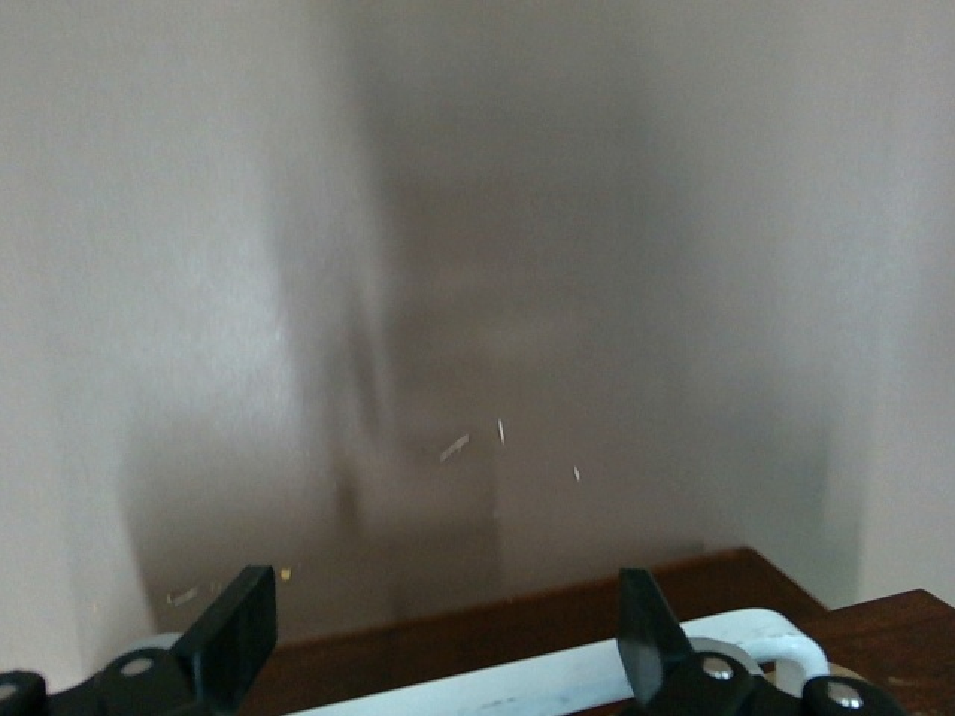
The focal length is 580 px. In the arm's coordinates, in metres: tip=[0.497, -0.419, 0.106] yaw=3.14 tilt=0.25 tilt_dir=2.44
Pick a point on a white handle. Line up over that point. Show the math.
White handle: at (596, 680)
Spot straight below the gripper: (413, 439)
Gap right in the picture ≈ 0.046 m
Gap up in the picture ≈ -0.041 m
Picture right, in the arm's axes = (cos(yaw), sin(yaw)) = (cos(3.14), sin(3.14)) = (-1.000, 0.002)
Picture up, in the arm's axes = (-sin(yaw), cos(yaw)) = (-0.002, -1.000)
Move = gap right × picture right + gap up × picture up = 0.046 × (-1.000, 0.002) + (-0.041) × (-0.002, -1.000) = (-0.046, 0.041) m
Target = tip + move = (0.497, -0.419) + (-0.046, 0.041) = (0.451, -0.378) m
Distance to move = √((-0.046)² + 0.041²) = 0.062 m
Lined up before moving (within 0.02 m)? 0.062 ≥ 0.02, so no
